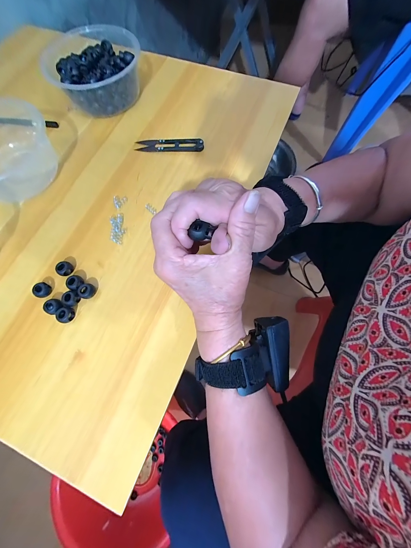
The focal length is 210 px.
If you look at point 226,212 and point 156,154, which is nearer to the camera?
point 226,212

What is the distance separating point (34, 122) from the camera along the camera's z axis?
12.26 inches

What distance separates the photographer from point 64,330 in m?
0.230

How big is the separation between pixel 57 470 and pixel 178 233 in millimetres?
240

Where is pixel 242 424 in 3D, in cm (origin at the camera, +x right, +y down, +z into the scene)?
(2.9, 11.9, 16.2)

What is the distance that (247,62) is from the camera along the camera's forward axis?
2.709 feet

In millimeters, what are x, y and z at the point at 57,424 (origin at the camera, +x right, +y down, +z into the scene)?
(-142, 144, 197)

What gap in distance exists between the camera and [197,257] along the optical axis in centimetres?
15.5

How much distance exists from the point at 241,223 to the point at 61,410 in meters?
0.244

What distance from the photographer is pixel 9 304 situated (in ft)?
0.777

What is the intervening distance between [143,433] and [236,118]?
42.7 centimetres

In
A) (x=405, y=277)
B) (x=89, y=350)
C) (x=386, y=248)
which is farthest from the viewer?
(x=89, y=350)

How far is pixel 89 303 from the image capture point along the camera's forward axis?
0.784 ft

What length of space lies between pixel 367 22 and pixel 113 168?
2.344ft

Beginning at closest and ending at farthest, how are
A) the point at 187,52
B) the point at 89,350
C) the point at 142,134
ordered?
the point at 89,350, the point at 142,134, the point at 187,52

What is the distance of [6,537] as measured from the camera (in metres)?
0.598

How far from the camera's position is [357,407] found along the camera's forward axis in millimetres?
142

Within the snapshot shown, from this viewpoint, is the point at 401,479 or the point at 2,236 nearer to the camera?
the point at 401,479

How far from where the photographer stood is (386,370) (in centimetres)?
14.7

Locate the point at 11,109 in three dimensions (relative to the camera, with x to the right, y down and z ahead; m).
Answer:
(-0.292, -0.249, 0.311)

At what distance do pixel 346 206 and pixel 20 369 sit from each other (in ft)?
1.314

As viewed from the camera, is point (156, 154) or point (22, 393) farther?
point (156, 154)

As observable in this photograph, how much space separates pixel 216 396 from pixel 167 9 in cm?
110.6
